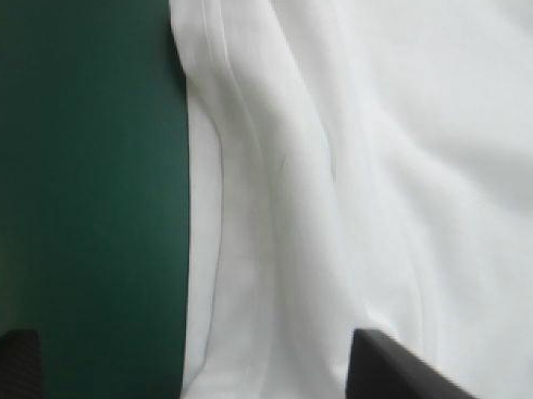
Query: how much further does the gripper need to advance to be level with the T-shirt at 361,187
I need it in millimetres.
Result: Estimated 91 millimetres.
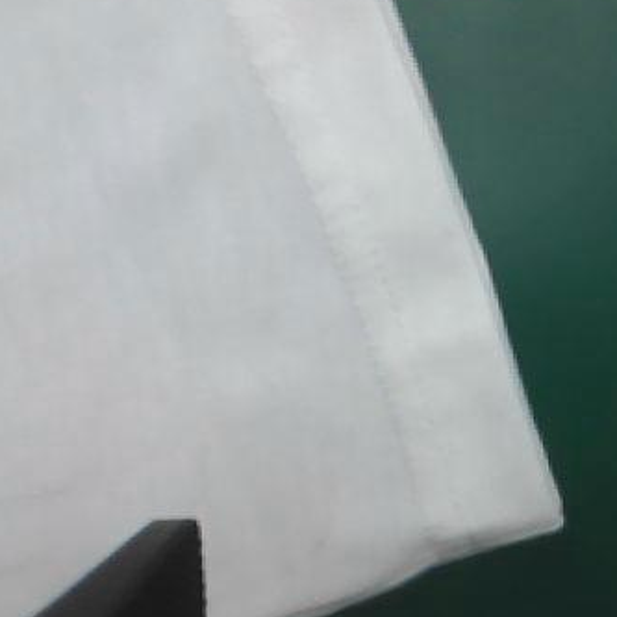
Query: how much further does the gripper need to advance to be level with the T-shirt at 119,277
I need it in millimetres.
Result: Estimated 47 millimetres.
